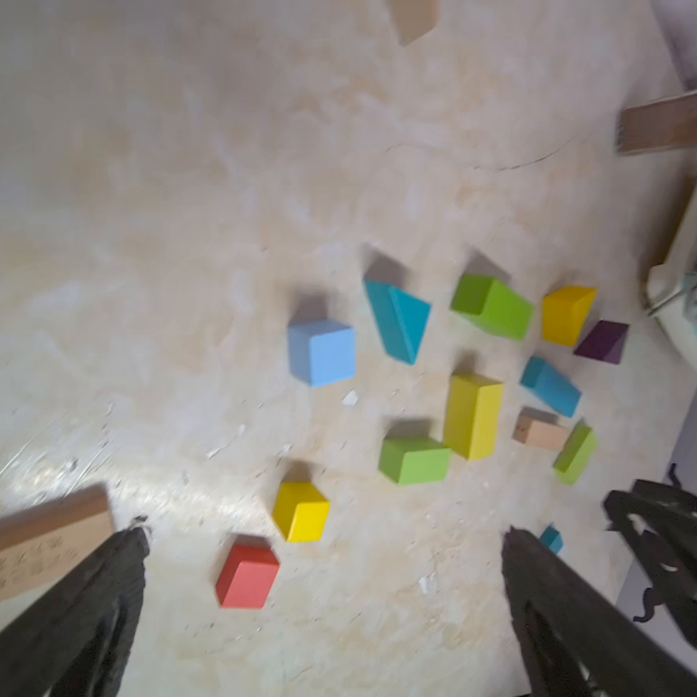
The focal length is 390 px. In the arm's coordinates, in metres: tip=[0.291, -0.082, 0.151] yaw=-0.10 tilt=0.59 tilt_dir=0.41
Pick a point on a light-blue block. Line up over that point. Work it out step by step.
Light-blue block: at (321, 342)
Where the gripper would land: (186, 386)
Error right in the picture ≈ 0.069 m
Error up in the picture ≈ 0.022 m
Picture right, in the arm's axes = (cos(yaw), sin(yaw)) = (cos(-0.10), sin(-0.10)) = (0.995, -0.100)
Picture up, in the arm's axes = (-sin(yaw), cos(yaw)) = (0.100, 0.995)
Move = error right × picture right + error up × picture up = 0.069 × (0.995, -0.100) + 0.022 × (0.100, 0.995) = (0.071, 0.015) m
New position = tip + move = (0.291, -0.082) + (0.071, 0.015) = (0.362, -0.067) m
Length of the move = √(0.071² + 0.015²) = 0.073 m
Already lined up (within 0.02 m)? 0.073 ≥ 0.02, so no
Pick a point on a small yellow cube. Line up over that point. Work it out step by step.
Small yellow cube: at (302, 506)
Where the gripper would land: (186, 386)
Error right in the picture ≈ 0.060 m
Error up in the picture ≈ -0.076 m
Picture right, in the arm's axes = (cos(yaw), sin(yaw)) = (cos(-0.10), sin(-0.10)) = (0.995, -0.100)
Picture up, in the arm's axes = (-sin(yaw), cos(yaw)) = (0.100, 0.995)
Move = error right × picture right + error up × picture up = 0.060 × (0.995, -0.100) + (-0.076) × (0.100, 0.995) = (0.052, -0.082) m
New position = tip + move = (0.291, -0.082) + (0.052, -0.082) = (0.343, -0.164) m
Length of the move = √(0.052² + (-0.082)²) = 0.097 m
Already lined up (within 0.02 m)? 0.097 ≥ 0.02, so no
